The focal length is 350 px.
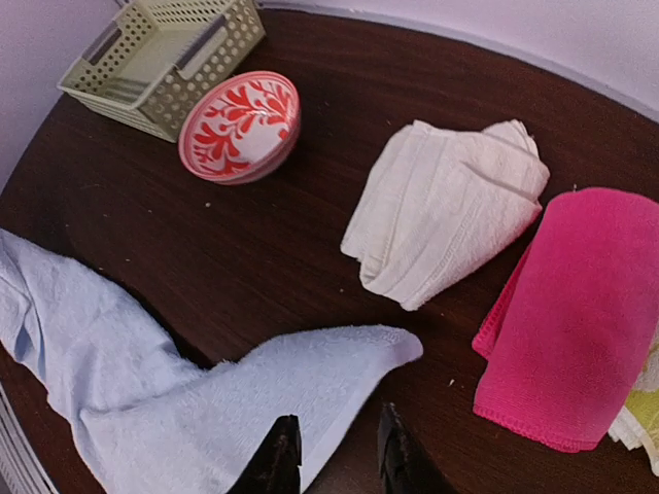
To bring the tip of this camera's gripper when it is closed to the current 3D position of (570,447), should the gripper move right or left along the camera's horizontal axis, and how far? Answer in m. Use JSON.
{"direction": "right", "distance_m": 0.125}

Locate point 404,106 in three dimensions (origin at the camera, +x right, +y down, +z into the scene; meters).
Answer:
(0.065, -0.130, 0.306)

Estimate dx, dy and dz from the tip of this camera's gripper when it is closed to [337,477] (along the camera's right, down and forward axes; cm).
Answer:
(0.0, 11.5, 12.5)

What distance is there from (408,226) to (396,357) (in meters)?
0.09

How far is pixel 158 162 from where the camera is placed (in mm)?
365

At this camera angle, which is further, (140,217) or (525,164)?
(140,217)

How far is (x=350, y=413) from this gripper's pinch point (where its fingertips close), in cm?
11.7

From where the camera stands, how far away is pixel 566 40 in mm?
264

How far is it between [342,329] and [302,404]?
5.8 centimetres

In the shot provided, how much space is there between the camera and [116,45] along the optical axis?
0.44m

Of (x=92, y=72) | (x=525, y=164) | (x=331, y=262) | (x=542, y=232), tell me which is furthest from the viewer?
(x=92, y=72)

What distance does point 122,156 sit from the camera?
390 millimetres

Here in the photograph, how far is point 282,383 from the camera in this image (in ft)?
0.72

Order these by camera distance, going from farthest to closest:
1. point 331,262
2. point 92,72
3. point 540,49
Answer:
1. point 92,72
2. point 540,49
3. point 331,262

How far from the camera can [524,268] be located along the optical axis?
202mm

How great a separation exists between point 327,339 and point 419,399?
0.08 m

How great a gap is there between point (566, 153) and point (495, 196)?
0.11m

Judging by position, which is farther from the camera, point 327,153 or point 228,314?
point 327,153

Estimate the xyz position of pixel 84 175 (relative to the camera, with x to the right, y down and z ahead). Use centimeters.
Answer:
(-35.8, -10.0, 40.5)

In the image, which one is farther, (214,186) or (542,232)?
(214,186)

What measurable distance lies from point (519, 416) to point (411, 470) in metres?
0.13

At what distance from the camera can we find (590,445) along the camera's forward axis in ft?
0.45

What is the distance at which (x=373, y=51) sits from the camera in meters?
0.34

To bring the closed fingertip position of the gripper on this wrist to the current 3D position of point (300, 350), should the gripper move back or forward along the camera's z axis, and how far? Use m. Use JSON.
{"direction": "forward", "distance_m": 0.135}

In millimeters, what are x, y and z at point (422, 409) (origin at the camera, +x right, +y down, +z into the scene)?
(62, 115, 221)

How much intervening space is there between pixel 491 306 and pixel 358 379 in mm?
111

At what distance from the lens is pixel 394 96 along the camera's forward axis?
0.31 meters
